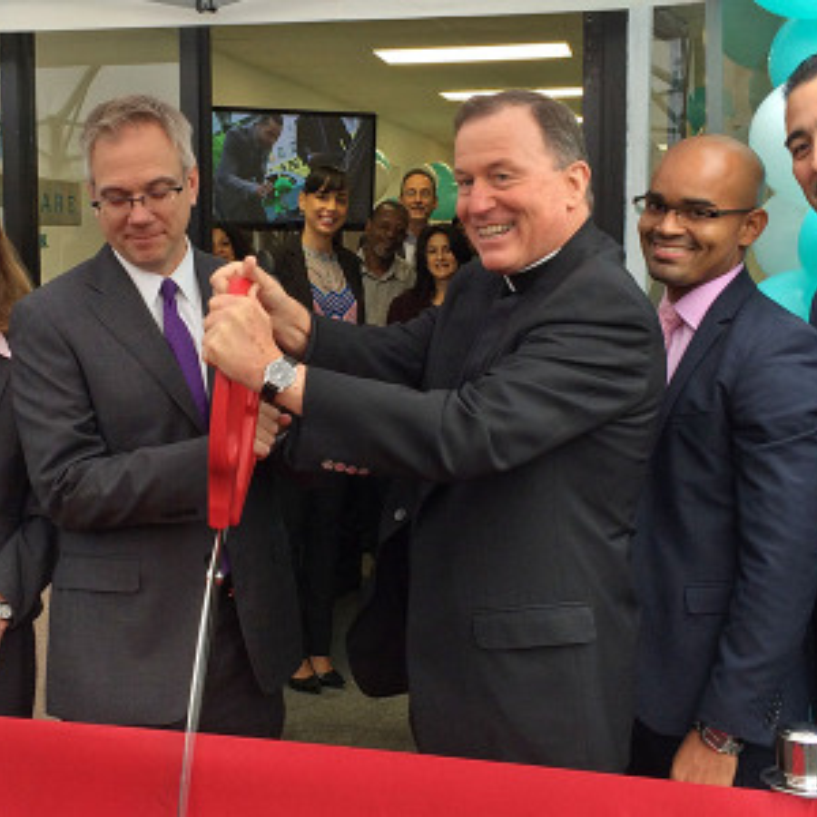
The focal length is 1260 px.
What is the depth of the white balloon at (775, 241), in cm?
252.3
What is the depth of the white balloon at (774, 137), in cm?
242.2
